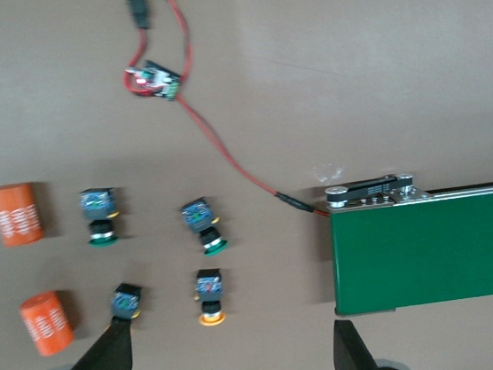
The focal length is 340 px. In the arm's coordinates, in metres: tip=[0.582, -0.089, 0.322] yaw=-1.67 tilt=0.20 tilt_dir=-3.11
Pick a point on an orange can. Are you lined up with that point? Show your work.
Orange can: at (11, 201)
Spot straight below the gripper: (242, 177)
Offset right in the image ≈ -0.301 m
Offset up in the image ≈ -0.017 m
Image right, in the arm's axes = (cos(yaw), sin(yaw)) = (cos(-1.67), sin(-1.67)) = (-0.099, -0.995)
Image up, in the arm's axes = (-sin(yaw), cos(yaw)) = (0.995, -0.099)
Move = offset right × image right + offset up × image up = -0.301 × (-0.099, -0.995) + (-0.017) × (0.995, -0.099) = (0.013, 0.301) m
Goal = tip + move = (0.582, -0.089) + (0.013, 0.301) = (0.595, 0.212) m
Distance to move = √(0.013² + 0.301²) = 0.301 m
Lined up (within 0.02 m)? 0.301 ≥ 0.02, so no
